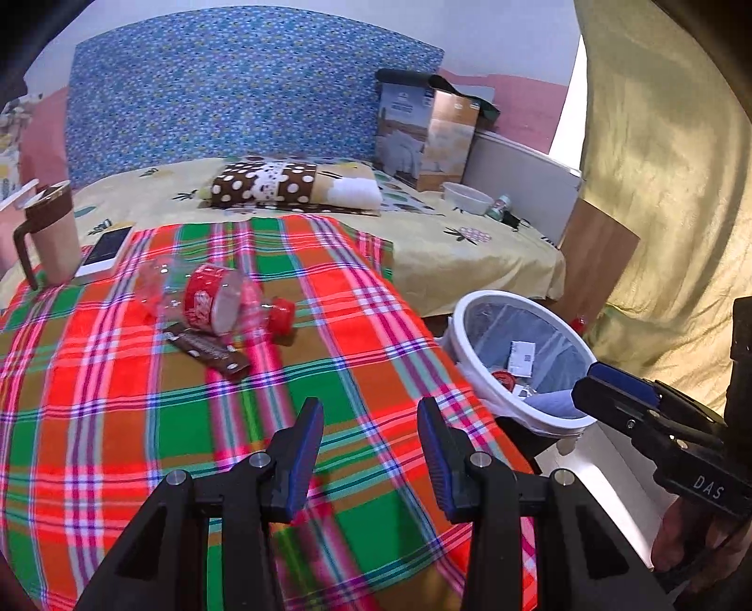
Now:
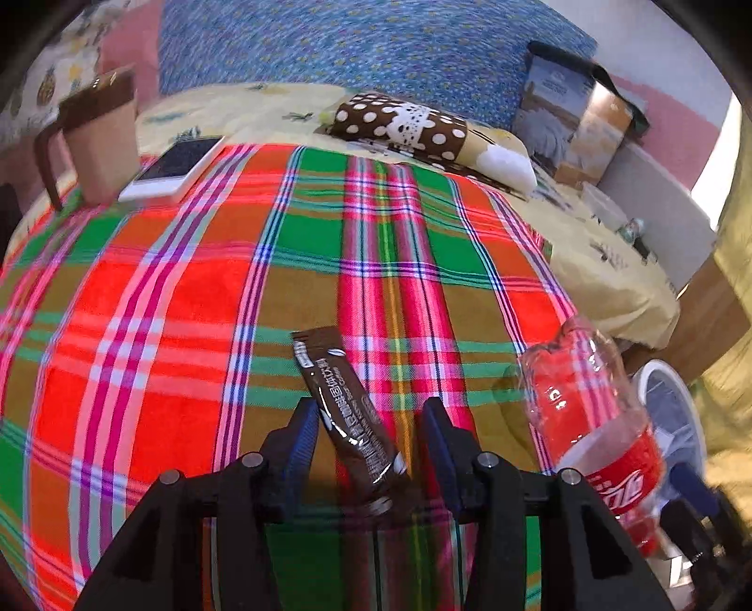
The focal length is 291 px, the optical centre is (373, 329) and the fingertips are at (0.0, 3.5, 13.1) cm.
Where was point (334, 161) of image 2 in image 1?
[202, 229]
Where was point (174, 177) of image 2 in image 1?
[108, 259]
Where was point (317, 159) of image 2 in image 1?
[192, 230]
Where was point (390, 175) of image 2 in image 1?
[236, 229]
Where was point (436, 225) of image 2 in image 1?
[264, 252]
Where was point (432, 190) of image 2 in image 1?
[264, 231]
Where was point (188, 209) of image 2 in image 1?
[120, 278]
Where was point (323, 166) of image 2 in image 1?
[195, 234]
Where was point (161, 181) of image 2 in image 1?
[101, 262]
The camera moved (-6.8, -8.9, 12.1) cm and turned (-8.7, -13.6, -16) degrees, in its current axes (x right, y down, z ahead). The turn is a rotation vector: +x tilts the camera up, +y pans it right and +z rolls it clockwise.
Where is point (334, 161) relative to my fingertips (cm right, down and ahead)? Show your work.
Match in image 1: (202, 229)
Lens distortion: too large to triangulate
Depth ~ 23.0 cm
Right of the camera ~ -3.5 cm
Down from the camera ~ -15.3 cm
From the fingertips = (right, down, depth) - fingertips = (-3.5, -15.3, 23.0) - (0.0, 3.5, 13.1) = (-3.5, -18.8, 9.9) cm
Between the fingers? no
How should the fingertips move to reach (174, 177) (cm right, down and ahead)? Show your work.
Match in image 1: (108, 259)
Lens distortion: too large to triangulate
Depth ~ 18.4 cm
Right of the camera ~ -17.5 cm
Down from the camera ~ -13.4 cm
From the fingertips = (right, down, depth) - fingertips = (-17.5, -13.4, 18.4) - (0.0, 3.5, 13.1) = (-17.5, -16.9, 5.3) cm
Between the fingers? no
